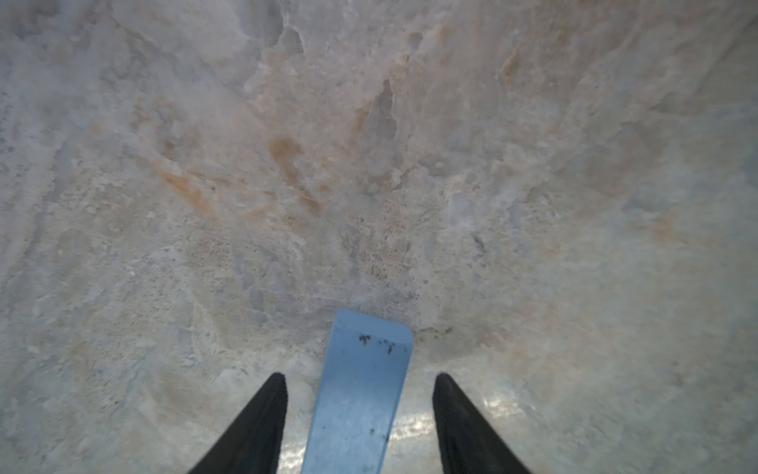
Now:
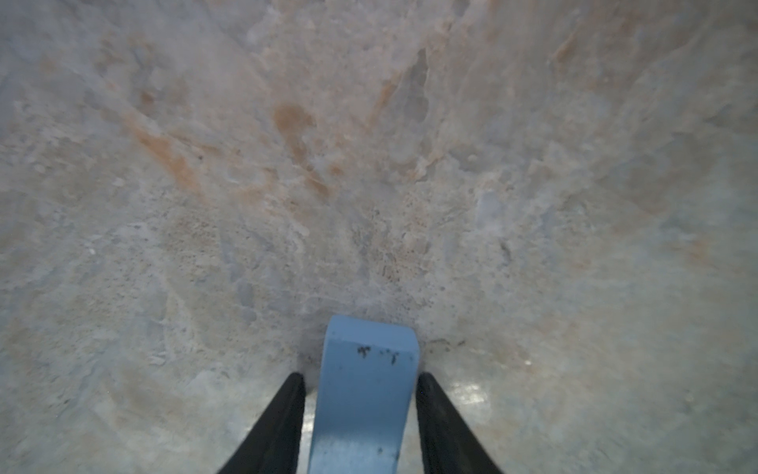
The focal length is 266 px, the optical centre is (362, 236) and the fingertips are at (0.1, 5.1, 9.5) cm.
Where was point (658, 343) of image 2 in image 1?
[638, 318]
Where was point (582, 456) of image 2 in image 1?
[578, 433]
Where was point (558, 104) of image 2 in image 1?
[510, 110]
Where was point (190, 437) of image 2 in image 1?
[218, 429]
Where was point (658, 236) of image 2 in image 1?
[621, 217]
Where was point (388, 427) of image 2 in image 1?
[381, 409]
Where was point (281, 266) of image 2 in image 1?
[284, 273]
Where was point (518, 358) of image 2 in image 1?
[503, 341]
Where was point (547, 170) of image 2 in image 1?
[508, 168]
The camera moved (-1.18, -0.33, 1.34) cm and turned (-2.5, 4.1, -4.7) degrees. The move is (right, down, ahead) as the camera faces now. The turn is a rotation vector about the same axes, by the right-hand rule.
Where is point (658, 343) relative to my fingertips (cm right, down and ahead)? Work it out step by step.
Match in image 1: (638, 318)
Lens distortion: small
Without the rotation = (638, 318) rotated by (2.5, -4.1, 4.7) degrees = (592, 320)
Shift in x = 592 - 658 = -66 px
Pixels from centre = 592 - 362 = 230 px
Depth = (focal length * move right - pixels from centre * move ahead) / shift = (266 * (-1.18) - 230 * 1.34) / (-66) = (-313.88 - 308.2) / (-66) = -622.08 / (-66) = 9.4 cm
Right of the camera ≈ 10.5 cm
Down from the camera ≈ 3.5 cm
Offset = (right, down, depth) - fingertips = (10.5, 3.5, 9.4) - (0.1, 5.1, 9.5) = (10.4, -1.6, -0.1) cm
Is that point where the fingertips would close? no
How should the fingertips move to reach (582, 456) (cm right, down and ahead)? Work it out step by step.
Match in image 1: (578, 433)
Lens distortion: small
Without the rotation = (578, 433) rotated by (2.5, -4.1, 4.7) degrees = (528, 421)
Shift in x = 528 - 582 = -54 px
Pixels from centre = 528 - 362 = 166 px
Depth = (focal length * move right - pixels from centre * move ahead) / shift = (266 * (-1.18) - 166 * 1.34) / (-54) = (-313.88 - 222.44) / (-54) = -536.32 / (-54) = 9.9 cm
Right of the camera ≈ 8.3 cm
Down from the camera ≈ 7.7 cm
Offset = (right, down, depth) - fingertips = (8.3, 7.7, 9.9) - (0.1, 5.1, 9.5) = (8.2, 2.6, 0.4) cm
Is that point where the fingertips would close? no
